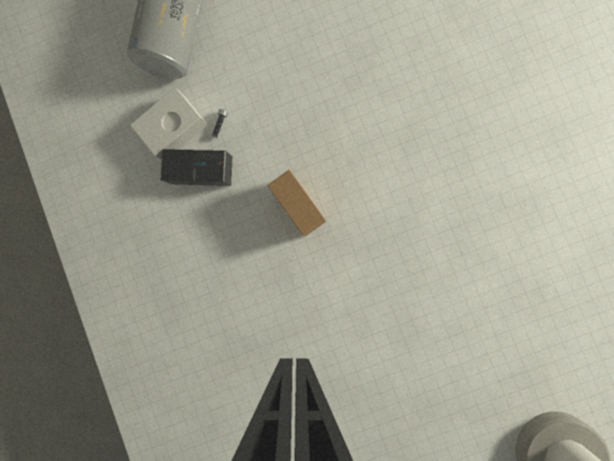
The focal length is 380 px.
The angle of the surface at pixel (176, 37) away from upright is 36°.
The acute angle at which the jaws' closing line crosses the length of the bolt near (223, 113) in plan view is 71°.
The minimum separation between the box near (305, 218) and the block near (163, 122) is 11.6 centimetres.
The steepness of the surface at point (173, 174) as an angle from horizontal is 0°.
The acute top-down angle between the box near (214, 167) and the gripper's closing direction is 1°.
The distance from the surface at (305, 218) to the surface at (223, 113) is 16.8 centimetres.
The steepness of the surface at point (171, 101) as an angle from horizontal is 0°.
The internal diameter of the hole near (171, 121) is 2.4 centimetres.
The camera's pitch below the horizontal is 85°.
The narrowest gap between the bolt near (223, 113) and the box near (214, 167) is 2.0 centimetres.
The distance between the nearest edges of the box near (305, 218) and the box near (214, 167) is 5.2 centimetres.
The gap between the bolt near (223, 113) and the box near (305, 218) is 9.4 centimetres.
